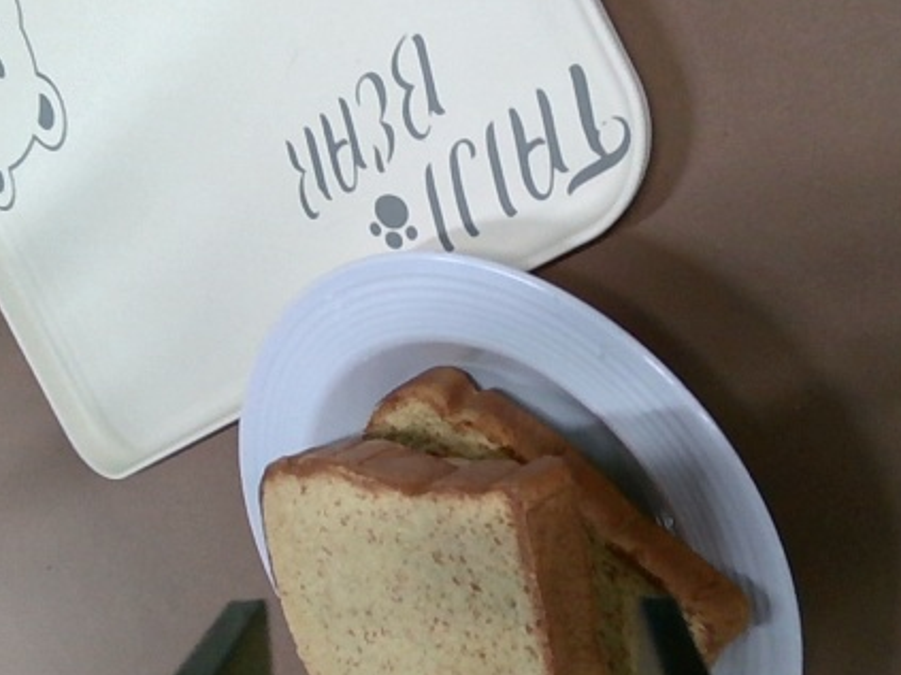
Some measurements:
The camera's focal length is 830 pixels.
In the wrist camera image, what side-to-side and up-down translation aligns the tool tip with the plate located at (390, 316)? Use cm. Tell me briefly. Answer: Roughly 2.6cm left and 5.0cm up.
Along the approach vector, what's the offset from the TCP to the plate located at (390, 316)? Use cm. Tell me briefly. Answer: It's 11.0cm.
